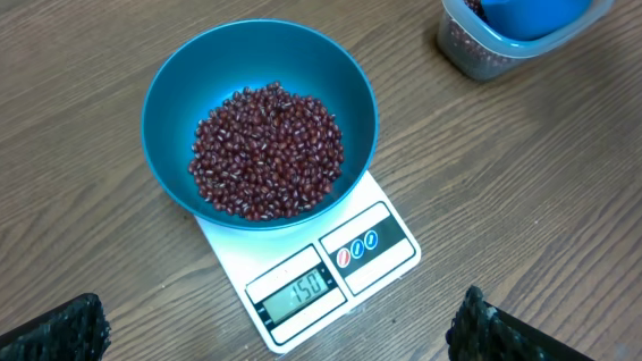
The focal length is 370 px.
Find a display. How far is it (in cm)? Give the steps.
Position in the image: (283, 303)
Edge pixels: (269, 313), (322, 278)
Size in pixels = √((322 − 269)² + (313 − 278)²) = 64 px
Real size ≈ 5.2 cm
Distance from the camera = focal length × real size ÷ size in pixels = 370 × 5.2 ÷ 64 = 30.1 cm
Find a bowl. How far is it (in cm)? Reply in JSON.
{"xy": [253, 52], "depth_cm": 31.3}
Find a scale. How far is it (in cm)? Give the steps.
Position in the image: (305, 269)
Edge pixels: (235, 289), (389, 201)
Size in pixels = √((389 − 235)² + (289 − 201)²) = 177 px
Real size ≈ 15.3 cm
Distance from the camera = focal length × real size ÷ size in pixels = 370 × 15.3 ÷ 177 = 32.0 cm
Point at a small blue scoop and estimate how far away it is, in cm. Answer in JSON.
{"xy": [530, 7], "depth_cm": 33.3}
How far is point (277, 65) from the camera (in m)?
0.323
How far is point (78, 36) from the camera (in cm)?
41.5
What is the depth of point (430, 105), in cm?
38.6
